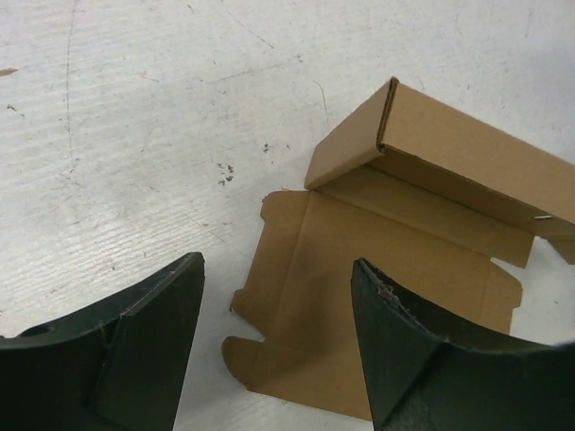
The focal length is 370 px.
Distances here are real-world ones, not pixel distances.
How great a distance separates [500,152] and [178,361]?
13.6 centimetres

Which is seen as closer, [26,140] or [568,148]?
[26,140]

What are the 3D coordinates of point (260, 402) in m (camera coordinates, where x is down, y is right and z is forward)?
(0.091, -0.013, 0.178)

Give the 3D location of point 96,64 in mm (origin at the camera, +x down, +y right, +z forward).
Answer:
(-74, -93, 182)

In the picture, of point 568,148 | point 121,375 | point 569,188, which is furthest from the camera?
point 568,148

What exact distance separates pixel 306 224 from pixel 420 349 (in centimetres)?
12.9

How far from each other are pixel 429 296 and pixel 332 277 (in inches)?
2.28

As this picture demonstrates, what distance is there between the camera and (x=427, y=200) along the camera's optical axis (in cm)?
21.2

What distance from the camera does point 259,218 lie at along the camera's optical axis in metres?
0.191

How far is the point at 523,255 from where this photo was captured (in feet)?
0.739

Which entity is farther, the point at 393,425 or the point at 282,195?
the point at 282,195

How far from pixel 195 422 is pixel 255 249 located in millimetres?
85

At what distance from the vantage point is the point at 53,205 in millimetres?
167

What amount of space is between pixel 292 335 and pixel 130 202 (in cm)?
10.2

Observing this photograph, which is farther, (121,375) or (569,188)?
(569,188)

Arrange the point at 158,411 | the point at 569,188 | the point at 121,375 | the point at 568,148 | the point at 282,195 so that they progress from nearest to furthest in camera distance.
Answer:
the point at 121,375 < the point at 158,411 < the point at 569,188 < the point at 282,195 < the point at 568,148

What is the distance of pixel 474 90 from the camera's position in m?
0.242

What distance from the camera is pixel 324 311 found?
192 mm

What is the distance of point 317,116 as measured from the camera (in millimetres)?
209

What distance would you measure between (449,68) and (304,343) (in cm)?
19.4

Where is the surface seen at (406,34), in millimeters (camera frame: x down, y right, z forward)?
(-114, 75, 234)

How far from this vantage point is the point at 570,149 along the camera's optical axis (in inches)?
10.12

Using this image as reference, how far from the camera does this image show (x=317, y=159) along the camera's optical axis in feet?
0.625
